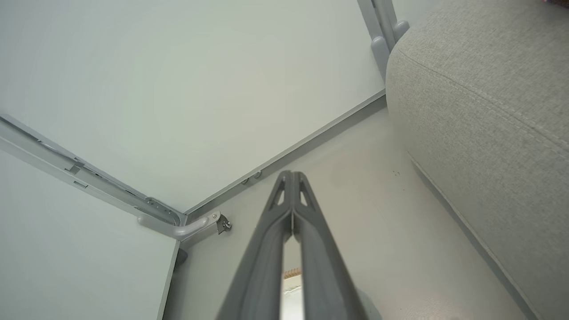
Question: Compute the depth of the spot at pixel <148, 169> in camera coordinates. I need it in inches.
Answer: The spot at pixel <148, 169> has a depth from the camera of 30.5 in.

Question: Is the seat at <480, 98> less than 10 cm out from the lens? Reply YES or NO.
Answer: NO.

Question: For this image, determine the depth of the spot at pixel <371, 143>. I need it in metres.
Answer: Along the camera's viewing axis, the spot at pixel <371, 143> is 0.676 m out.

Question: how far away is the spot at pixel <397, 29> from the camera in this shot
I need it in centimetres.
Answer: The spot at pixel <397, 29> appears at a camera distance of 56.3 cm.

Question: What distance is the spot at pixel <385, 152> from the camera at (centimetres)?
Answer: From the lens, the spot at pixel <385, 152> is about 63.0 cm away.

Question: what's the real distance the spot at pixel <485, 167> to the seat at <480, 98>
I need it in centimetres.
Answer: The real-world distance between the spot at pixel <485, 167> and the seat at <480, 98> is approximately 6.9 cm.

